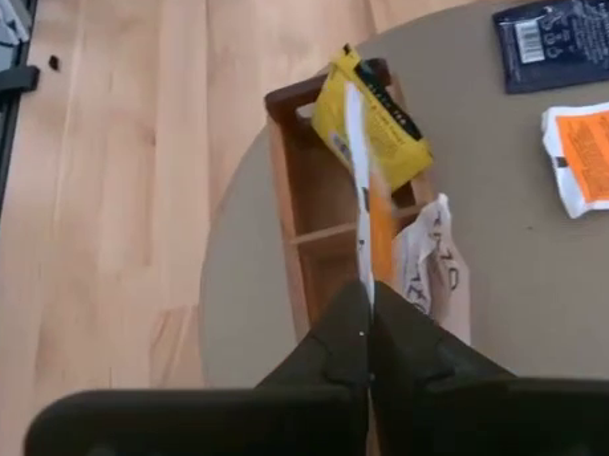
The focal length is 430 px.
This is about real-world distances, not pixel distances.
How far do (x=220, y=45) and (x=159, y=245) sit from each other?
0.17m

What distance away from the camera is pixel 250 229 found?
28.7 centimetres

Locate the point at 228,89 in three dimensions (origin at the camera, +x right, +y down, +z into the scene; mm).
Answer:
(-58, -108, 336)

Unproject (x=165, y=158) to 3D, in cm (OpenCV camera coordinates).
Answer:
(-10.6, -5.3, 33.3)

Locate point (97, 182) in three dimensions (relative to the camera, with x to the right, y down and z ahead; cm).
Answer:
(-16.4, -3.6, 34.7)

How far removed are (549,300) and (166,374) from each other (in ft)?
0.75

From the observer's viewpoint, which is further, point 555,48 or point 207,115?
point 207,115

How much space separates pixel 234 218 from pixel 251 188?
0.92 inches

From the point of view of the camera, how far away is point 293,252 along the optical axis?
0.718 feet

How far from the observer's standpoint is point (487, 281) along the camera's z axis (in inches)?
9.03

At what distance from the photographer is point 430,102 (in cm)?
27.6

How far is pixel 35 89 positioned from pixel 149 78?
0.425 ft

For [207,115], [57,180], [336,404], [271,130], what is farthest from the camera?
[57,180]

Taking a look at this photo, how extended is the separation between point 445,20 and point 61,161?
0.32 m

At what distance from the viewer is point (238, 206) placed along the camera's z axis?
0.30 m

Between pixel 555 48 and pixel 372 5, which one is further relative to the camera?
pixel 372 5

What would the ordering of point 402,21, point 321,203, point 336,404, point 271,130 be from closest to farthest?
point 336,404 < point 271,130 < point 321,203 < point 402,21

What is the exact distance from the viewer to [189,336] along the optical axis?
277 millimetres

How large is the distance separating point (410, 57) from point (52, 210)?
300 mm

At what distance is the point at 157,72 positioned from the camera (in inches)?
14.47

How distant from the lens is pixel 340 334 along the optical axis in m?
0.07

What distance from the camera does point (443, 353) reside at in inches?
2.62

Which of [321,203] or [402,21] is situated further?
[402,21]
